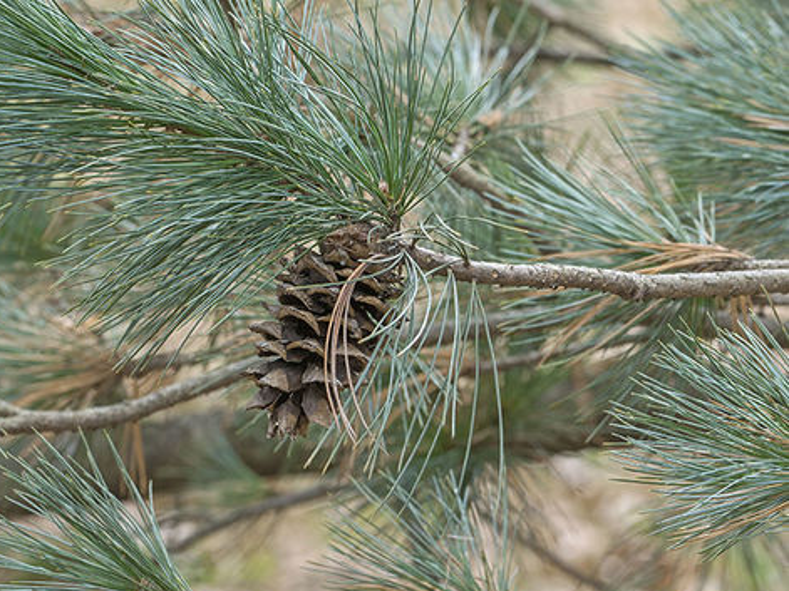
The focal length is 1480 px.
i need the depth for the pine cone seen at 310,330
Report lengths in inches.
~24.2 in

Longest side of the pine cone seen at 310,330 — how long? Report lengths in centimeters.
~9.5 cm

